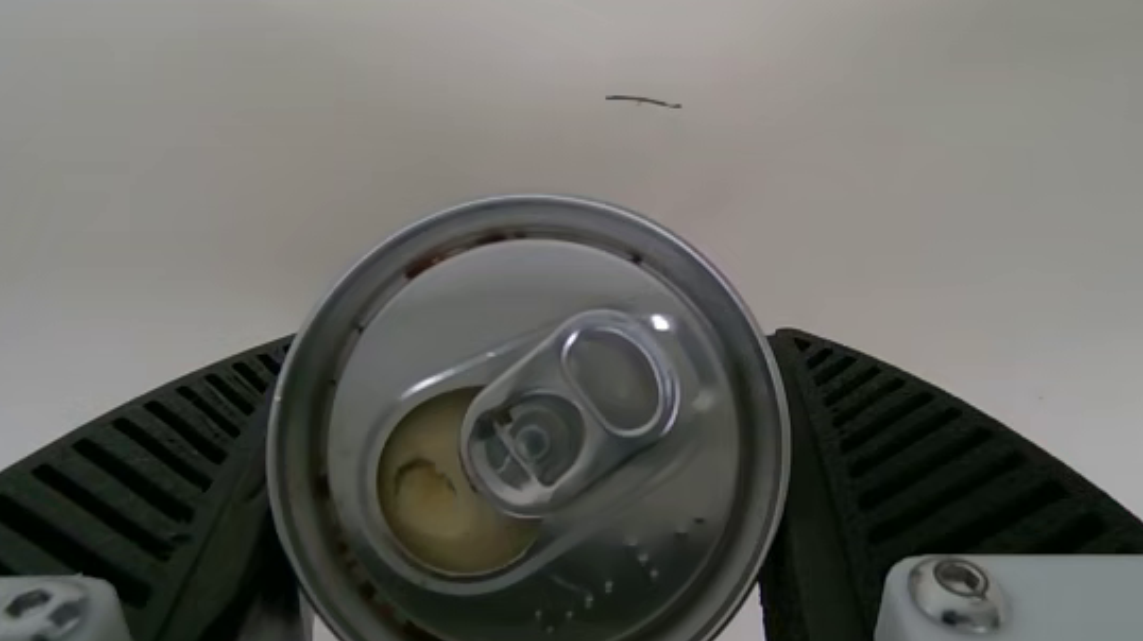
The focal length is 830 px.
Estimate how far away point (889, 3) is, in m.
0.258
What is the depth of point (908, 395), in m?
0.102
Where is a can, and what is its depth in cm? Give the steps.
Location: (527, 455)
Edge pixels: (268, 456), (787, 456)
Size in the image = 787 − 268 = 519 px
Physical size ≈ 5.9 cm
Distance from the camera = focal length × physical size / size in the image = 830 × 5.9 / 519 = 9.4 cm
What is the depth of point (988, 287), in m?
0.247
